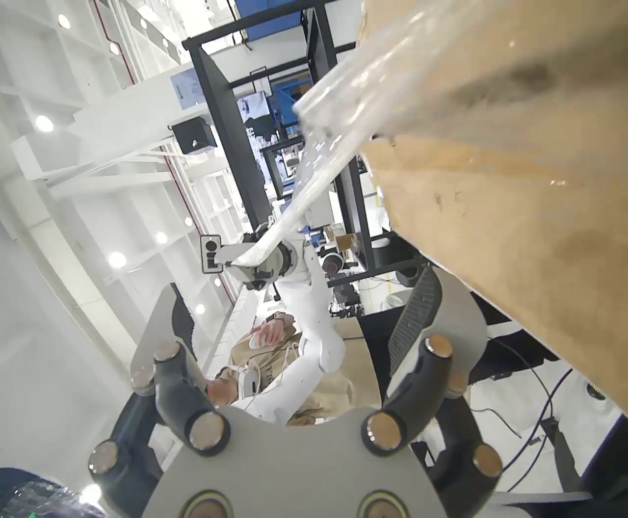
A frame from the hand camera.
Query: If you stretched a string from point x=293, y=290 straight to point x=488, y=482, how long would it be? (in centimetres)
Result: about 43.3 cm
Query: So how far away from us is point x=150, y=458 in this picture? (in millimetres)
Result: about 63 mm
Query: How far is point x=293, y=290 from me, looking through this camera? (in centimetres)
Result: about 48.2 cm
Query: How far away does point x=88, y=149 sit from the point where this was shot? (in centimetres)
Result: about 285.2 cm
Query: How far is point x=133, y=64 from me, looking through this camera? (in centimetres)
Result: about 340.4 cm
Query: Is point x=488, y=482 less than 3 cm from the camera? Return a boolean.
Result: false
